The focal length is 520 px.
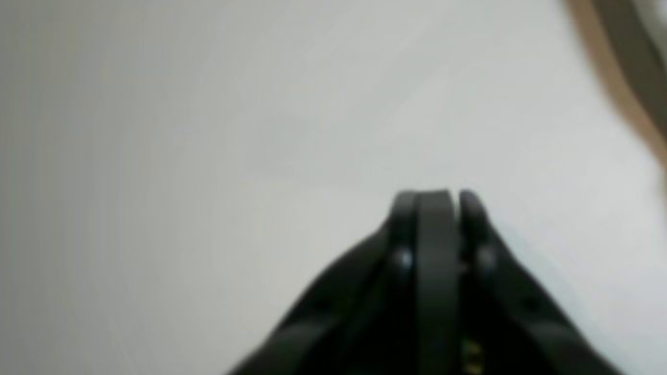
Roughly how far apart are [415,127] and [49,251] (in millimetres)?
110

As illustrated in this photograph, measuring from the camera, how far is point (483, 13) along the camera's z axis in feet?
0.44

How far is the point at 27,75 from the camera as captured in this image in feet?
0.62

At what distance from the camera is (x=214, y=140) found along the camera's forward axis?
15.2 cm

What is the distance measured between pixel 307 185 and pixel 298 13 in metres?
0.05

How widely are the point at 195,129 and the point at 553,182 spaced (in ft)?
0.32

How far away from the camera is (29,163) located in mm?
177

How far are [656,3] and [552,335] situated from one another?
0.09 meters

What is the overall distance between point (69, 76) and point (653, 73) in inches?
6.56

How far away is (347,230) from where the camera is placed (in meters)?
0.13

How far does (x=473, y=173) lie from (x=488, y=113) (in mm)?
15

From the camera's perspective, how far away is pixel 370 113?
0.454 feet

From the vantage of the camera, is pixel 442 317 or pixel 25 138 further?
pixel 25 138

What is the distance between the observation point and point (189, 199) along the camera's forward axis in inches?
5.87

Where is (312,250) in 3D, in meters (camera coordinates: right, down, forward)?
(-0.005, 0.016, 0.131)

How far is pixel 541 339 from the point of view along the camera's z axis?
0.07 meters

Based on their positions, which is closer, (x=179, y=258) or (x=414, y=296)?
(x=414, y=296)

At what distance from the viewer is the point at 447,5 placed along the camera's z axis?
0.456 feet

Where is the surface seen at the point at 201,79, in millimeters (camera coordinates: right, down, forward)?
(-35, -29, 161)

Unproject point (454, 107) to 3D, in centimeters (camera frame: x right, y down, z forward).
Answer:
(3.0, -2.0, 13.0)
